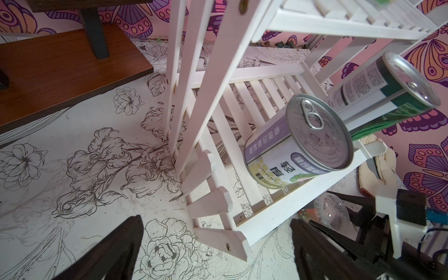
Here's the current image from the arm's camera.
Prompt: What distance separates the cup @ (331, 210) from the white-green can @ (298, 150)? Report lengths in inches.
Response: 10.1

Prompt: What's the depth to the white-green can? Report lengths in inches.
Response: 5.2

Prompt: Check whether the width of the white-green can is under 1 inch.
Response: No

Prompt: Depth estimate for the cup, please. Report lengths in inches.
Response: 11.8

